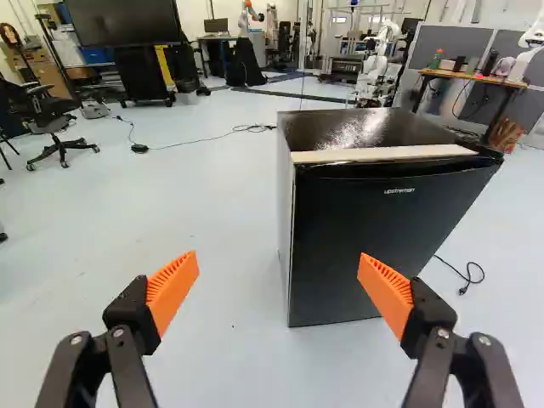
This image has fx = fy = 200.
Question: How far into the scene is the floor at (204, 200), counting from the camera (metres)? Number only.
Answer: 1.666

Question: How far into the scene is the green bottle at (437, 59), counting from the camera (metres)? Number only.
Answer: 2.461

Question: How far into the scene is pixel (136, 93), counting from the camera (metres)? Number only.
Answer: 3.841

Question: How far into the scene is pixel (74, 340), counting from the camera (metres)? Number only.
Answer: 0.096

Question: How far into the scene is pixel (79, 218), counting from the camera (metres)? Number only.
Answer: 1.483

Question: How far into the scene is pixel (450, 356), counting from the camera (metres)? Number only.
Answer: 0.093

